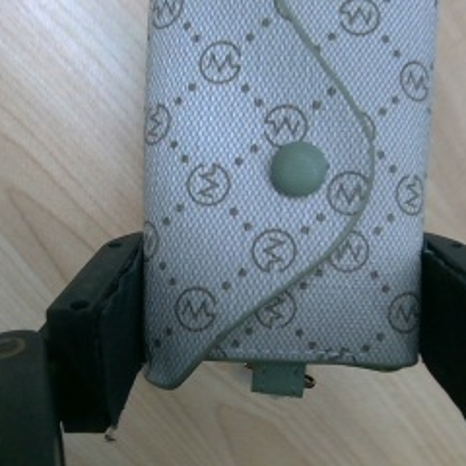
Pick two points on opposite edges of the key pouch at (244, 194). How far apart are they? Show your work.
True size ≈ 5.4 cm
Opposite edges: (146, 194), (422, 194)
Size in pixels = 422 − 146 = 276 px
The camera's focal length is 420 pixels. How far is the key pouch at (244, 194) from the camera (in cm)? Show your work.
Depth = focal length × true size ÷ size in pixels = 420 × 5.4 ÷ 276 = 8.2 cm
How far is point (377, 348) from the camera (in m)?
0.084
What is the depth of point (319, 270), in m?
0.082
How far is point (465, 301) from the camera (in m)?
0.073
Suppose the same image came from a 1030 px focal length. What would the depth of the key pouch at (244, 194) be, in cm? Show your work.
Depth = focal length × true size ÷ size in pixels = 1030 × 5.4 ÷ 276 = 20.2 cm
